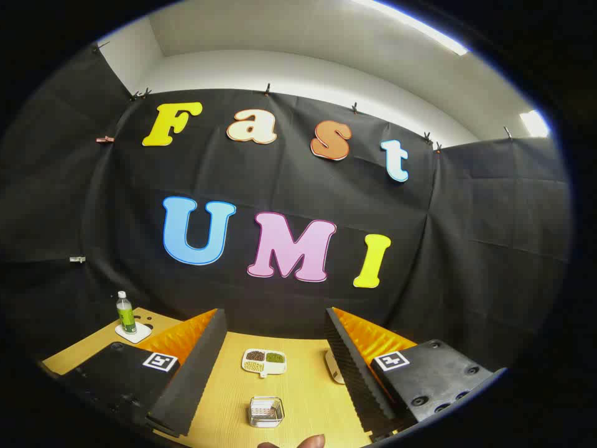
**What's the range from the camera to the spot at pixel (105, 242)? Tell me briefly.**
Close to 71.3cm.

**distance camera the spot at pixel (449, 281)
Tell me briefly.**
The spot at pixel (449, 281) sits about 83.3cm away.

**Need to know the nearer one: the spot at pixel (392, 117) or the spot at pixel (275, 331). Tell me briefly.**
The closer one is the spot at pixel (275, 331).

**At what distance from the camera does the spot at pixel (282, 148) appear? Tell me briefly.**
Roughly 87.7cm from the viewpoint.

